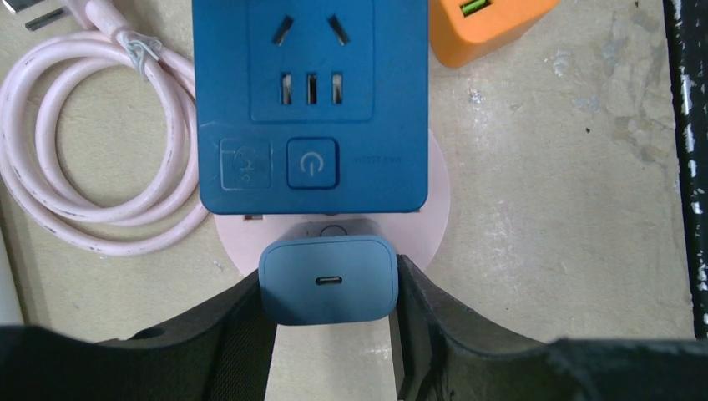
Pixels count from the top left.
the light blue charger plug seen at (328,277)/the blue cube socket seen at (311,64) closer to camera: The blue cube socket
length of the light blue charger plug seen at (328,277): 4.1 cm
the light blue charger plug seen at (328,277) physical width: 2.6 cm
